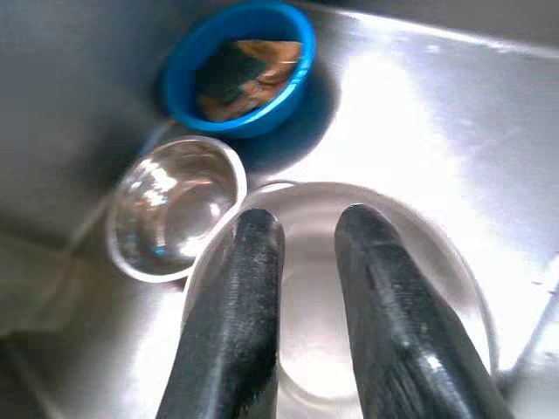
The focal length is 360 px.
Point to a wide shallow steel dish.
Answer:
[310,297]

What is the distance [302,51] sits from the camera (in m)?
0.315

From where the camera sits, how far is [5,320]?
0.957 ft

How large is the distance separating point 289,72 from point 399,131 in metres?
0.116

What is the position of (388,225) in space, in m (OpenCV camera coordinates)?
(0.025, 0.004, 0.082)

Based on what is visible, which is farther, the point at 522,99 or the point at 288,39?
the point at 288,39

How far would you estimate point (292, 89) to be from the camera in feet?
0.972

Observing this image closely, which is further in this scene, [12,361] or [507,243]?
[12,361]

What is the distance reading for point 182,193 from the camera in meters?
0.346

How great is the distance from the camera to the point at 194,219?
33.2cm

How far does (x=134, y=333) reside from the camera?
12.15 inches

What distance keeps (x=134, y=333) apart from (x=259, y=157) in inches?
7.71

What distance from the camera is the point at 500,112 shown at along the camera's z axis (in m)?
0.273

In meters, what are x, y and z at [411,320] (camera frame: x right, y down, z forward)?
(0.022, 0.019, 0.058)

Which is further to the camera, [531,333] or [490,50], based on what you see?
[490,50]

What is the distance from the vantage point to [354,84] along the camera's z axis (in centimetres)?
32.6

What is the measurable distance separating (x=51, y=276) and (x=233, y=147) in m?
0.203

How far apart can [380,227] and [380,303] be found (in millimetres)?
22
